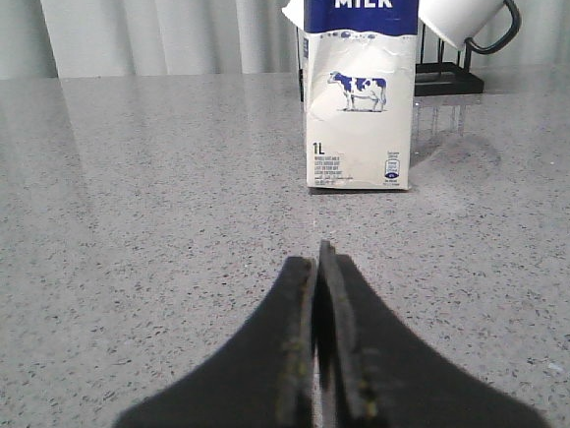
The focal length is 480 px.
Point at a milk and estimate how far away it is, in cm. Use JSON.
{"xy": [361, 7], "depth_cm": 30.4}
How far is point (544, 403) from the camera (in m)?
0.186
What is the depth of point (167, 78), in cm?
75.4
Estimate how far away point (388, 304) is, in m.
0.242
